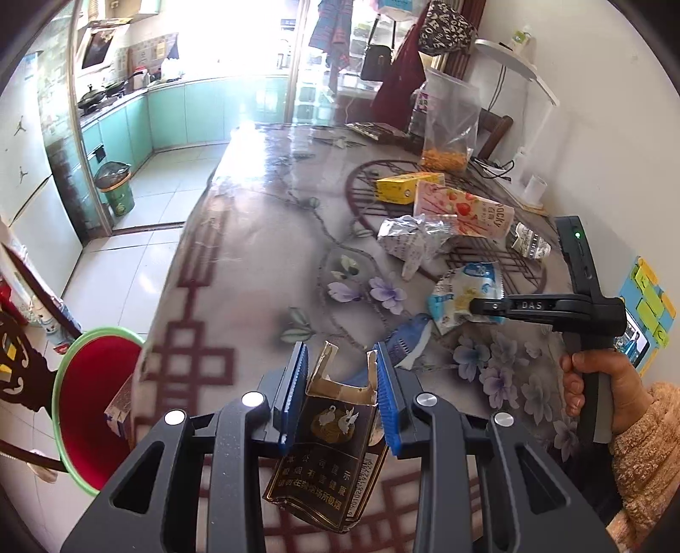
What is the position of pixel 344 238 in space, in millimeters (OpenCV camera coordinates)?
(5, -64, 343)

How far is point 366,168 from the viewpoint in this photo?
502 millimetres

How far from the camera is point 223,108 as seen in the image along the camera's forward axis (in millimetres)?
1910

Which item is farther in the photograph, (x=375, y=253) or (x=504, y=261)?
(x=504, y=261)

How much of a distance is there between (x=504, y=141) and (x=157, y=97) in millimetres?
2846

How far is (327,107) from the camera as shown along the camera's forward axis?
1037mm

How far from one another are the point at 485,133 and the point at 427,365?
97.7 cm

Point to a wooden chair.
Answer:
(26, 370)

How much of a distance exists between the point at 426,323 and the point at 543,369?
0.628ft

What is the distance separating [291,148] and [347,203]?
245 millimetres

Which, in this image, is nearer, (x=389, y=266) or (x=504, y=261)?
(x=389, y=266)

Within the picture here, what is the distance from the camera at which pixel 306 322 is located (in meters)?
0.253

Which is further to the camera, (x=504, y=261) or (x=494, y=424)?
(x=504, y=261)

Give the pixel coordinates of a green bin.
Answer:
[115, 187]

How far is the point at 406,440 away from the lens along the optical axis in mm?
64

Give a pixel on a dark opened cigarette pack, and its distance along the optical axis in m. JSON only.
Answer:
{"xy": [330, 451], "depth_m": 0.092}

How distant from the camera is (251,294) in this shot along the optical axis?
0.262 meters

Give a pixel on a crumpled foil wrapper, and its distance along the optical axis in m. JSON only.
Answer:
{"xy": [410, 238], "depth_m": 0.292}

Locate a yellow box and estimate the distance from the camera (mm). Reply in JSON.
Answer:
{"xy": [404, 187], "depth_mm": 370}

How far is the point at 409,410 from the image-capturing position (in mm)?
76

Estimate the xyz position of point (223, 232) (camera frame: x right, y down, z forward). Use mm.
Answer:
(-154, -72, 314)

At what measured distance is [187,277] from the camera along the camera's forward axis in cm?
26.0

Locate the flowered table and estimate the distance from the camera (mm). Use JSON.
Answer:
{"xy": [264, 255], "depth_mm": 299}
